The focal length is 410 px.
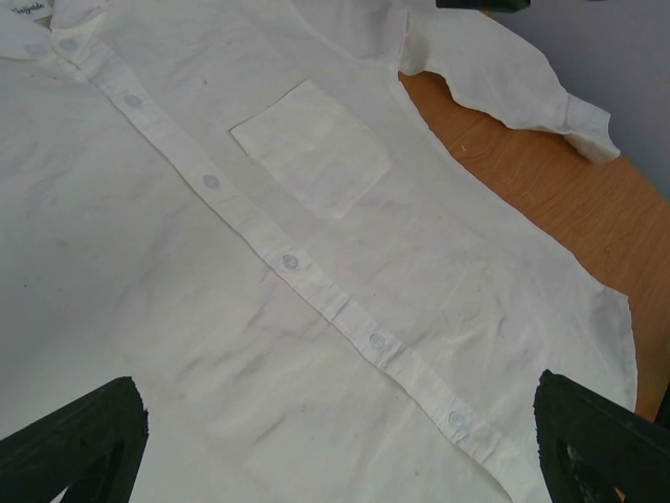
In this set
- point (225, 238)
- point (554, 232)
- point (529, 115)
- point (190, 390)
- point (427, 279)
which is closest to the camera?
point (190, 390)

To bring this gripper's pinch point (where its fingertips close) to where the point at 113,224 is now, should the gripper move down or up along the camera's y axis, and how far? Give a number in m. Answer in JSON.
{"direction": "up", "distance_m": 0.054}

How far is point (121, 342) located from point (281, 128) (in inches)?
8.33

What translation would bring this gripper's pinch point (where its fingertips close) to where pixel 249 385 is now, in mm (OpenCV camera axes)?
(-55, 51, 171)

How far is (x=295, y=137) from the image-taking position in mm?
357

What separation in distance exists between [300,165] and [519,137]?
289 mm

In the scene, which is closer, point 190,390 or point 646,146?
point 190,390

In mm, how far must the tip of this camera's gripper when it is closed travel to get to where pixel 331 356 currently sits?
201

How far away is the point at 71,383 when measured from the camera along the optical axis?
232 mm

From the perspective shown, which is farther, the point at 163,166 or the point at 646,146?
the point at 646,146

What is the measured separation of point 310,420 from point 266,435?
0.100ft

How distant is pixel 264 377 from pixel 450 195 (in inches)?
9.74

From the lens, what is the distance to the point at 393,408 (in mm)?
293

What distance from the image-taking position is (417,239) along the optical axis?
1.186 ft

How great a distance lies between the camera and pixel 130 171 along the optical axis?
0.961ft

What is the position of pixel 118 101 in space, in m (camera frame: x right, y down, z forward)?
(-0.163, -0.116, 0.310)

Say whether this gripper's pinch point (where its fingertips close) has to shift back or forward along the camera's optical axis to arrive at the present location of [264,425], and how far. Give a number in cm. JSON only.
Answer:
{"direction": "forward", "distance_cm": 16.4}

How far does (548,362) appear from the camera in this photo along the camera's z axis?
1.159 feet

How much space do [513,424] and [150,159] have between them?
0.343 metres

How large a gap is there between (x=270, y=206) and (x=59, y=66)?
18.9 cm

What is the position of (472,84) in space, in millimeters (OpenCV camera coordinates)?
(158, -189, 457)

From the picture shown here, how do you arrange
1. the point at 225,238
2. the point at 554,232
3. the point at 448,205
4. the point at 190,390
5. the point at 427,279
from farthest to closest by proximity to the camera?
the point at 554,232 → the point at 448,205 → the point at 427,279 → the point at 225,238 → the point at 190,390

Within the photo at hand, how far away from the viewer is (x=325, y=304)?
0.306 meters

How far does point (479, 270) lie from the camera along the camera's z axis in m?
0.372

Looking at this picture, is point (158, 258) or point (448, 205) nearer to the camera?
point (158, 258)

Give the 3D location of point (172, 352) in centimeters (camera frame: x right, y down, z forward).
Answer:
(-10.0, 6.3, 25.7)

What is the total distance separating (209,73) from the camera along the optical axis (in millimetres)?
350
